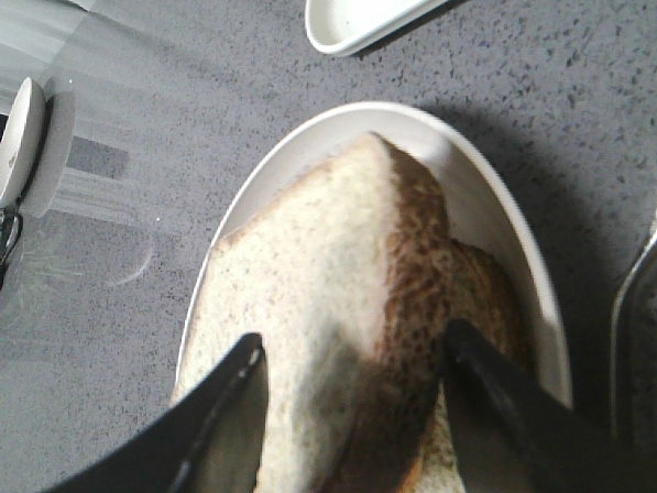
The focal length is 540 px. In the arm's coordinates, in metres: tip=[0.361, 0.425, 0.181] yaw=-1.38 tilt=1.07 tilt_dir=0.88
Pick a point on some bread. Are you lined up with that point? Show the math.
Bread: at (308, 320)
Spot straight below the gripper: (362, 368)
Error right in the image ≈ -0.024 m
Error up in the image ≈ 0.015 m
Image right, in the arm's axes = (cos(yaw), sin(yaw)) = (cos(-1.38), sin(-1.38)) = (0.190, -0.982)
Image up, in the arm's axes = (-sin(yaw), cos(yaw)) = (0.982, 0.190)
Move = error right × image right + error up × image up = -0.024 × (0.190, -0.982) + 0.015 × (0.982, 0.190) = (0.010, 0.026) m
New position = tip + move = (0.361, 0.425) + (0.010, 0.026) = (0.371, 0.451) m
Distance to move = √(0.010² + 0.026²) = 0.028 m
Lined up (within 0.02 m)? 0.028 ≥ 0.02, so no
